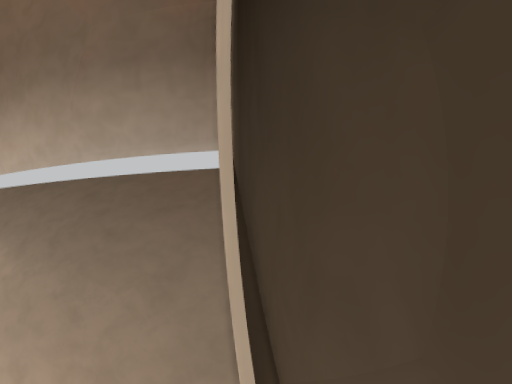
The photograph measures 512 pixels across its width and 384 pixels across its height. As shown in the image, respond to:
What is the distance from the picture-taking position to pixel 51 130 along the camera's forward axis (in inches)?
112.30

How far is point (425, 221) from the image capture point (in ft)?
0.69

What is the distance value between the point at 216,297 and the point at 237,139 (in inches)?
62.51

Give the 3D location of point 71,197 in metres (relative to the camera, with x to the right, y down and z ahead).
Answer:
(-2.231, 0.067, 2.380)

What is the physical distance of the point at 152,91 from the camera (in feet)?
9.67

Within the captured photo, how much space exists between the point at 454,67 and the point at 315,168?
0.37 metres

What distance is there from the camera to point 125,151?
3.31 meters

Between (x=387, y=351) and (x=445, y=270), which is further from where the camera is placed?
(x=387, y=351)

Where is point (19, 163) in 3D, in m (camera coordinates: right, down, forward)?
(-4.287, -0.517, 2.944)

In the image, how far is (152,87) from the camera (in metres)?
2.92

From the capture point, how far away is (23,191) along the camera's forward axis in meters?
2.45

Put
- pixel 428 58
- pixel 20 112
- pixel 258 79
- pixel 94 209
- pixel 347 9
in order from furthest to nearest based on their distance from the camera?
1. pixel 20 112
2. pixel 94 209
3. pixel 258 79
4. pixel 347 9
5. pixel 428 58

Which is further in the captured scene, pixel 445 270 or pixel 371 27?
pixel 371 27

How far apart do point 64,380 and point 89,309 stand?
54.2 cm

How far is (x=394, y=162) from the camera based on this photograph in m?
0.26

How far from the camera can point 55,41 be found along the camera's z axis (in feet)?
7.20

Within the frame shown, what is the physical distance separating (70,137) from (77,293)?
2806mm

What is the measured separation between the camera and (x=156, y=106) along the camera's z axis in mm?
3067

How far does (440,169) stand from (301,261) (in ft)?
1.64

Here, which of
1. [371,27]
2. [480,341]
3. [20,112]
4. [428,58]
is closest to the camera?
[480,341]

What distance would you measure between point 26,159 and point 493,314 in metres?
5.15

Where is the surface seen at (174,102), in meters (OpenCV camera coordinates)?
(-1.120, -1.230, 3.088)

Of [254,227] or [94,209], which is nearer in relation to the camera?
[254,227]
